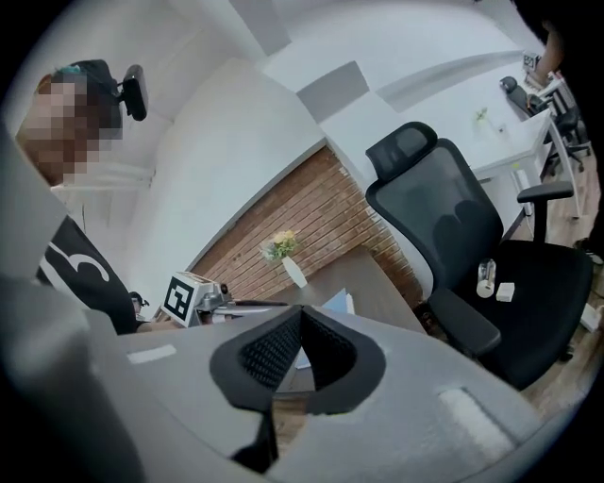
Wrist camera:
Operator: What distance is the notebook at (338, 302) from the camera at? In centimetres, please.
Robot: 37.1 centimeters, roughly.
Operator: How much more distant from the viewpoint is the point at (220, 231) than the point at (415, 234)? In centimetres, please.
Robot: Something like 59.1 centimeters.
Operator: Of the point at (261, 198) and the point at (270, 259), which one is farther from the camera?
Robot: The point at (261, 198), I'd say.
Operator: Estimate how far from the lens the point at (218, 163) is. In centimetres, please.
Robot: Depth: 94.9 centimeters.
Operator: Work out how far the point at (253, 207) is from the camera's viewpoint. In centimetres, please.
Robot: Maybe 104.9 centimeters.
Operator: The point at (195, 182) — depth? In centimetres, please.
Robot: About 103.6 centimeters.
